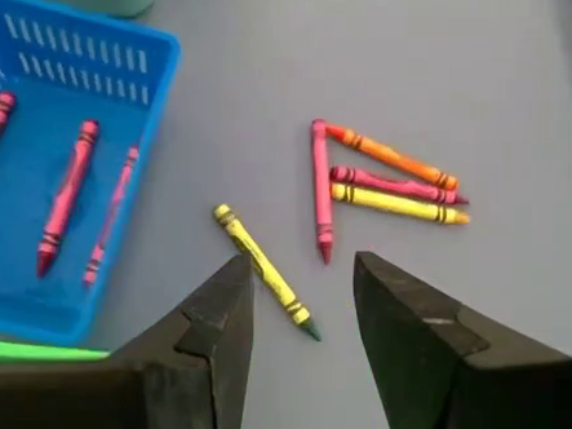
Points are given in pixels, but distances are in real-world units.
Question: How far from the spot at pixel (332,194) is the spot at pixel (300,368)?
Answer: roughly 3.9 in

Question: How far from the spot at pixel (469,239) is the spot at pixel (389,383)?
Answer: It comes to 8.2 in.

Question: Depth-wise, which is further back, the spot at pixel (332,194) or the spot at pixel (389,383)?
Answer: Looks like the spot at pixel (332,194).

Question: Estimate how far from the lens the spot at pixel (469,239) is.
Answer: The depth is 10.6 in.

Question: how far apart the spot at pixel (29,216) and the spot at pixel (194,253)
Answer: Looks like 3.5 in.

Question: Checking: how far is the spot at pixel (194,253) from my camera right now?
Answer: The spot at pixel (194,253) sits about 9.0 in away.

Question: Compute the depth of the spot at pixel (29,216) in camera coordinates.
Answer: Depth: 8.4 in.

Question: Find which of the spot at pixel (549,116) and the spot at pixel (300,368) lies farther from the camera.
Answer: The spot at pixel (549,116) is more distant.

